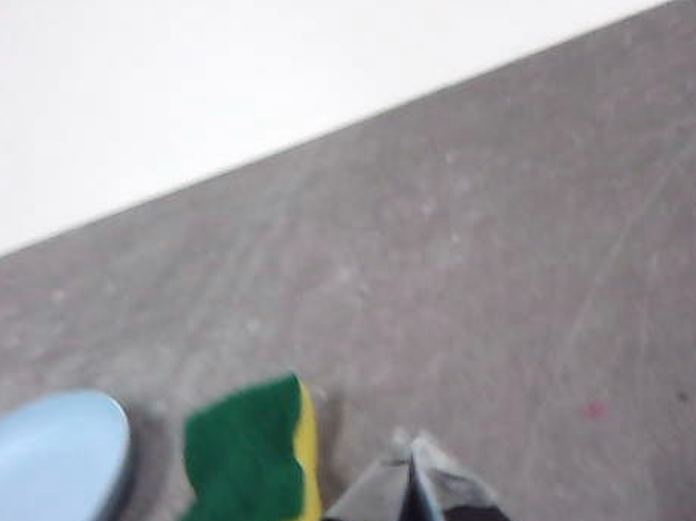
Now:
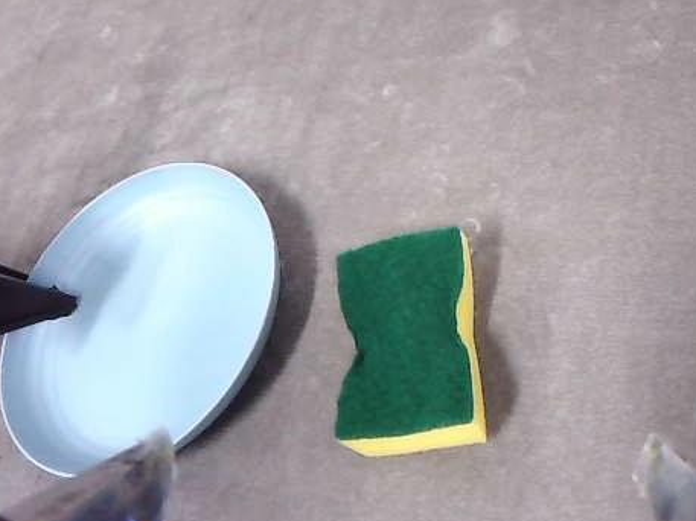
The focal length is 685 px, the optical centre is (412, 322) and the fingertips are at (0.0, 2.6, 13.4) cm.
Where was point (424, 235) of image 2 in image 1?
[265, 385]
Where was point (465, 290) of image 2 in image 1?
[301, 421]
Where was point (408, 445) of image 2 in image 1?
out of view
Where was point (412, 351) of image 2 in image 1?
[247, 474]
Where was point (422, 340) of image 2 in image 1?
[257, 463]
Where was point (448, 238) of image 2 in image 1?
[287, 383]
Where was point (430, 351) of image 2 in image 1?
[264, 469]
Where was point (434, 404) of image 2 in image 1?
[264, 508]
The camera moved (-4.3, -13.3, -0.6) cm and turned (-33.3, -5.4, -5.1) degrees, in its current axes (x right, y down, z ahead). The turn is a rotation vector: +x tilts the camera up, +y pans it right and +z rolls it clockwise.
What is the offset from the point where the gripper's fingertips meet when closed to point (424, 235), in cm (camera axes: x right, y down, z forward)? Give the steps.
In image 1: (265, 385)
Lens distortion: small
Corrected for the turn = (265, 385) rotated by (33.3, 5.4, 5.1) degrees = (332, -53)
Disparity in y = -53 − 235 = -288 px
Pixels from centre = -53 − 322 = -375 px
Depth = (focal length × move down − pixels from centre × move ahead) / disparity = (685 × (-13.3) − (-375) × (-0.6)) / (-288) = (-9110.5 − 225) / (-288) = -9335.5 / (-288) = 32.4 cm
Right of the camera = (x − centre x) × depth / focal length = (424 − 412) × 32.4 / 685 = 0.6 cm
Down from the camera = (y − centre y) × depth / focal length = (235 − 322) × 32.4 / 685 = -4.1 cm
Offset = (right, down, depth) − fingertips = (0.6, -4.1, 32.4) − (0.0, 2.6, 13.4) = (0.6, -6.7, 19.0) cm
If I closed now, would that point be between the fingertips? no
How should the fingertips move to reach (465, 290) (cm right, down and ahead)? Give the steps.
In image 1: (301, 421)
Lens distortion: small
Corrected for the turn = (301, 421) rotated by (33.3, 5.4, 5.1) degrees = (371, -6)
Disparity in y = -6 − 290 = -296 px
Pixels from centre = -6 − 322 = -328 px
Depth = (focal length × move down − pixels from centre × move ahead) / disparity = (685 × (-13.3) − (-328) × (-0.6)) / (-296) = (-9110.5 − 196.8) / (-296) = -9307.3 / (-296) = 31.4 cm
Right of the camera = (x − centre x) × depth / focal length = (465 − 412) × 31.4 / 685 = 2.4 cm
Down from the camera = (y − centre y) × depth / focal length = (290 − 322) × 31.4 / 685 = -1.5 cm
Offset = (right, down, depth) − fingertips = (2.4, -1.5, 31.4) − (0.0, 2.6, 13.4) = (2.4, -4.1, 18.0) cm
If I closed now, would that point be between the fingertips? no
